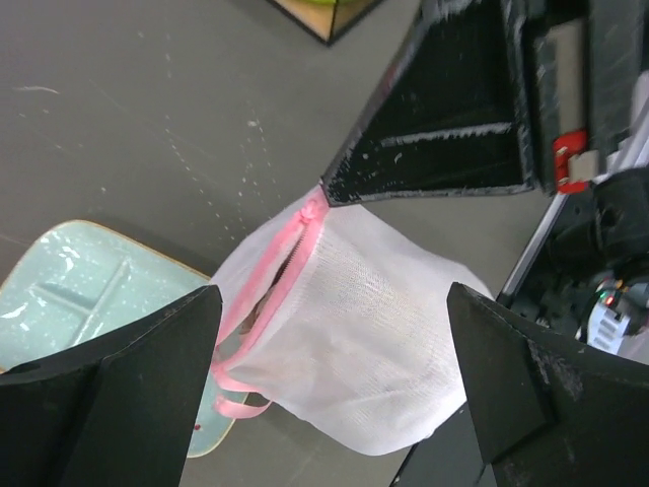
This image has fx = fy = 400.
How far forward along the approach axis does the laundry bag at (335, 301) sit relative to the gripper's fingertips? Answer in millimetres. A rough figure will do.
~20mm
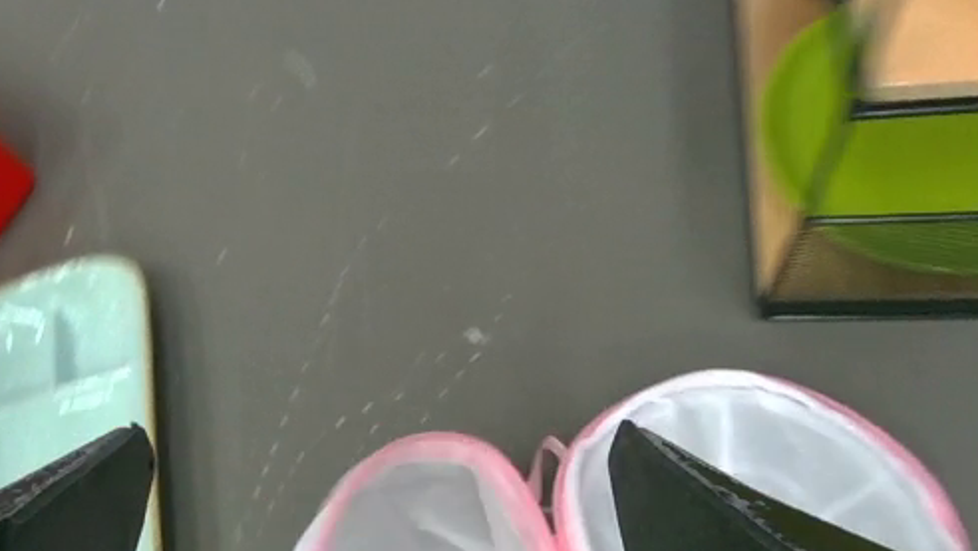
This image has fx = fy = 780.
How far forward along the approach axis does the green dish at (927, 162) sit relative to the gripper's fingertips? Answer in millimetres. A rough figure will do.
~190mm
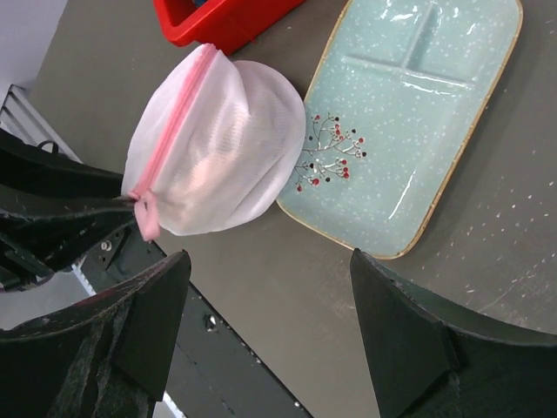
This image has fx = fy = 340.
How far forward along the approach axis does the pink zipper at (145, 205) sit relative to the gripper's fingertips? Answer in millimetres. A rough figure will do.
~76mm
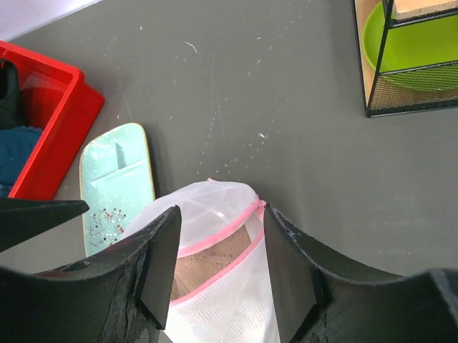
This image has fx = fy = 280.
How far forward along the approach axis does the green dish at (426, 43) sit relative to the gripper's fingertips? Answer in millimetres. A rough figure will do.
~240mm
